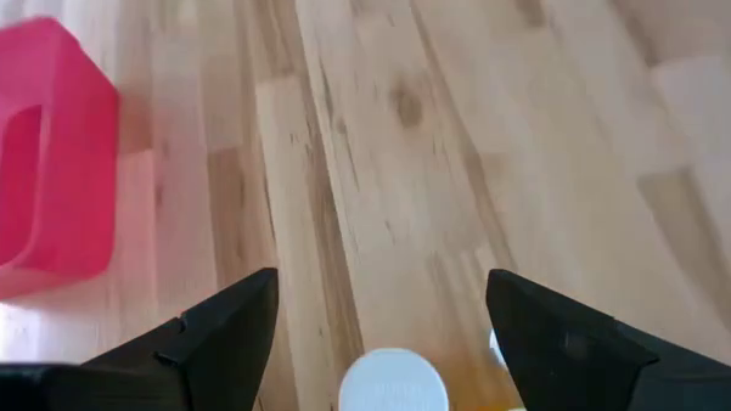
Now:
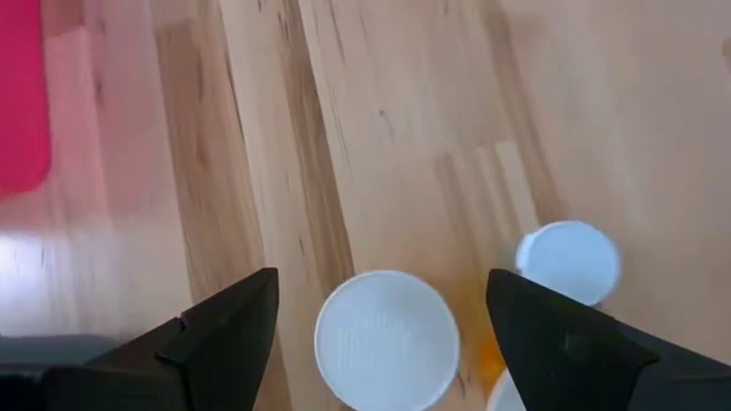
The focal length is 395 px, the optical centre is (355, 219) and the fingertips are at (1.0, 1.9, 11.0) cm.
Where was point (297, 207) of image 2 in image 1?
[317, 298]
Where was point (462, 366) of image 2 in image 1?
out of view
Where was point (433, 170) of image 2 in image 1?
[426, 268]
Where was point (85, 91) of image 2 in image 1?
[148, 199]
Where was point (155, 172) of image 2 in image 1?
[199, 264]
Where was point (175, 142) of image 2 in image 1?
[218, 241]
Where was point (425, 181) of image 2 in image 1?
[420, 277]
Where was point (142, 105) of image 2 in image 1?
[194, 210]
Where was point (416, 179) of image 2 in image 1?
[413, 275]
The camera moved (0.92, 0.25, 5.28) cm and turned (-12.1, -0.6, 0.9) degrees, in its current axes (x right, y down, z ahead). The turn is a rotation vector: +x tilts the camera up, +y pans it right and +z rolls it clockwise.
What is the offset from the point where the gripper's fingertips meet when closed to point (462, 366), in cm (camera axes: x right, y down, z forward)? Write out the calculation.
Match in image 1: out of view, so can't triangulate
Estimated depth: about 18.0 cm
Right of the camera = (x - centre x) * depth / focal length = (462 - 355) * 18.0 / 395 = 4.9 cm
Down from the camera = (y - centre y) * depth / focal length = (366 - 219) * 18.0 / 395 = 6.7 cm
Offset = (right, down, depth) - fingertips = (4.9, 6.7, 18.0) - (1.0, 1.9, 11.0) = (3.9, 4.8, 7.0) cm
Would closing now pinch that exact spot? no
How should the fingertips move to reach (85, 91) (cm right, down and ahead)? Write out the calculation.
Match in image 1: (148, 199)
Lens distortion: small
With the camera's turn undone = (148, 199) rotated by (12.1, 0.6, -0.9) degrees = (146, 117)
Shift in x = 146 - 85 = 61 px
Pixels from centre = 146 - 355 = -209 px
Depth = (focal length * move right - pixels from centre * move ahead) / shift = (395 * 0.92 - (-209) * 5.28) / 61 = (363.4 - (-1103.52)) / 61 = 1466.92 / 61 = 24.0 cm
Right of the camera: about -16.6 cm
Down from the camera: about -7.8 cm
Offset = (right, down, depth) - fingertips = (-16.6, -7.8, 24.0) - (1.0, 1.9, 11.0) = (-17.6, -9.7, 13.0) cm
Would closing now pinch that exact spot? no
